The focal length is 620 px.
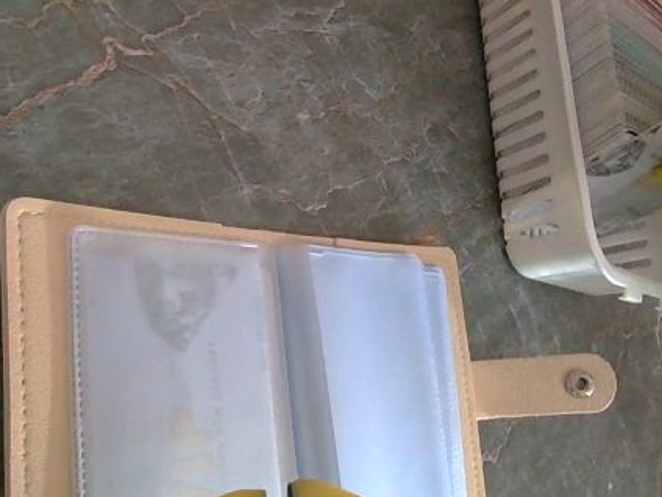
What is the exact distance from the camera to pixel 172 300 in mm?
145

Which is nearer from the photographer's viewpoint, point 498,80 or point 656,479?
point 498,80

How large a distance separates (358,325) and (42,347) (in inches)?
3.64

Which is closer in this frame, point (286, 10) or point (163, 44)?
point (163, 44)

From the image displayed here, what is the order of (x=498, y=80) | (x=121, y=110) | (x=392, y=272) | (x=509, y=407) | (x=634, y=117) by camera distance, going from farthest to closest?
(x=498, y=80)
(x=634, y=117)
(x=509, y=407)
(x=392, y=272)
(x=121, y=110)

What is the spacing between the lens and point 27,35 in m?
0.145

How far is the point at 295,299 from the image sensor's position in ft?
0.568

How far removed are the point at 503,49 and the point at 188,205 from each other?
0.611ft

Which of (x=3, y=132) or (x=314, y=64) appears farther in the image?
(x=314, y=64)

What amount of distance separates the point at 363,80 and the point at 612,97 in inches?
3.87

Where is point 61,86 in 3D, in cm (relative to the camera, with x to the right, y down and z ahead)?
(-6.7, -4.0, 14.8)

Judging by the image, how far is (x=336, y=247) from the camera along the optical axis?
18.8cm

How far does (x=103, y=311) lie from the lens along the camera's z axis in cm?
13.2

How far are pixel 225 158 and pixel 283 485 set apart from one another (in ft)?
0.303

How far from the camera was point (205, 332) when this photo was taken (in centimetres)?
15.0

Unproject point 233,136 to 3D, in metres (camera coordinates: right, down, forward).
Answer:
(-0.029, -0.033, 0.182)

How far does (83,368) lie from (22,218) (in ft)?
0.113

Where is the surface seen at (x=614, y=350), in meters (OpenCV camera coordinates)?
(0.143, 0.053, 0.324)

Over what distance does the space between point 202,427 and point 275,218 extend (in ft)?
0.226

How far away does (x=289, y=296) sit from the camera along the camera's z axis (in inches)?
6.81

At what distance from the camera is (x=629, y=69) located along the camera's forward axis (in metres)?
0.263

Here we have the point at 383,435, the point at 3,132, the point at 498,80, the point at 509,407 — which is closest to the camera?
the point at 3,132

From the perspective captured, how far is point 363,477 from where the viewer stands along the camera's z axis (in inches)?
6.66
